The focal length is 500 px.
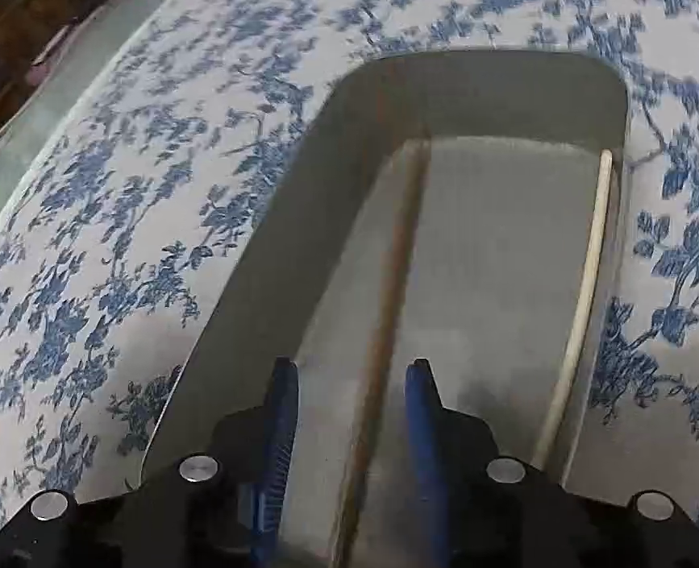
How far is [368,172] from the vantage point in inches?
9.21

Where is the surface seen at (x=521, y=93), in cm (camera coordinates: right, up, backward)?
(7.2, 7.9, -18.8)

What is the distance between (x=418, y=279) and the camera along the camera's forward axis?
0.203 m

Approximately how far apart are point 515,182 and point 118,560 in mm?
199

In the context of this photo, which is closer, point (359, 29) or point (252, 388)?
point (252, 388)

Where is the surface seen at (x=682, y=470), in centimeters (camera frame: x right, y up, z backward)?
(10.8, -6.3, -12.7)

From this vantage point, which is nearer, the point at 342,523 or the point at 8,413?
the point at 342,523

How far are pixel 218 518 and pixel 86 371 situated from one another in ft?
0.766

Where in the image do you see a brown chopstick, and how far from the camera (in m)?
(395, 266), 0.211 m

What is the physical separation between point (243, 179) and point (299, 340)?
0.122 meters

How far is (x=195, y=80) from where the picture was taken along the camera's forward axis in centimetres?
38.8

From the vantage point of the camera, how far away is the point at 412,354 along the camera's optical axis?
188 millimetres

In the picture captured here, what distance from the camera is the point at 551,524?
6.5 cm

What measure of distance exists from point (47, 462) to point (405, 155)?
0.879ft

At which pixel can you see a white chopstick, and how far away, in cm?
(592, 257), 17.3 cm

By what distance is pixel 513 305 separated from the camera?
0.590 ft

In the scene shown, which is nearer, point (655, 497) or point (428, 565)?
point (655, 497)

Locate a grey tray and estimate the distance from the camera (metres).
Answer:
(264, 225), 0.180 metres

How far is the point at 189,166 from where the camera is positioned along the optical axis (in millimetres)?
319

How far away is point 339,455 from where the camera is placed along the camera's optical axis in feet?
0.591
